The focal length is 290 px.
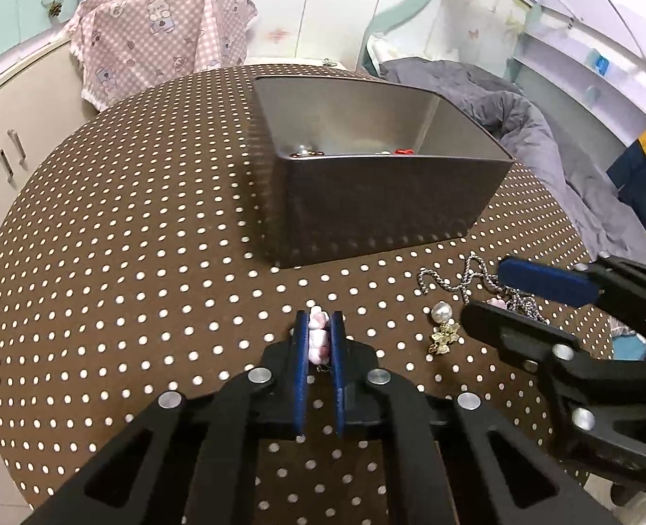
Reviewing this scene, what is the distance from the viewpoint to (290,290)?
143 mm

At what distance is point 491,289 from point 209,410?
17.1 centimetres

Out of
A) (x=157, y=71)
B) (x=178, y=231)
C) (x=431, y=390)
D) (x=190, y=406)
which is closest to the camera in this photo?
(x=190, y=406)

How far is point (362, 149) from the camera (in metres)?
0.21

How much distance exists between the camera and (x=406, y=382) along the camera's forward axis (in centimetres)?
7.6

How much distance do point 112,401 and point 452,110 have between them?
267 millimetres

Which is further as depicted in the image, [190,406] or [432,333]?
[432,333]

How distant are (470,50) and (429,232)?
200.8 cm

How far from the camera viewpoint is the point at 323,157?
99 millimetres

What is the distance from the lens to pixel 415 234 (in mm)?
164

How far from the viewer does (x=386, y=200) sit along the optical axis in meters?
0.13

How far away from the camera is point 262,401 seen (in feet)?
0.24

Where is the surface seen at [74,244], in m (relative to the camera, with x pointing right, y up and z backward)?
(-0.151, 0.009, -0.130)

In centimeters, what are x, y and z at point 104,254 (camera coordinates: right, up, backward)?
(-12.4, 0.3, -13.2)

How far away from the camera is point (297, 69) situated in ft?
1.10

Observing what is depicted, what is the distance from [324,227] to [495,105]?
3.845ft

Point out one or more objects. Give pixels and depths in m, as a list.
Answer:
- pearl earring [443,327]: 0.139 m
- small pink charm [318,341]: 0.115 m
- grey duvet [507,112]: 0.846 m
- grey metal box [389,202]: 0.132 m

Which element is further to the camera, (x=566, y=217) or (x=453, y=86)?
(x=453, y=86)
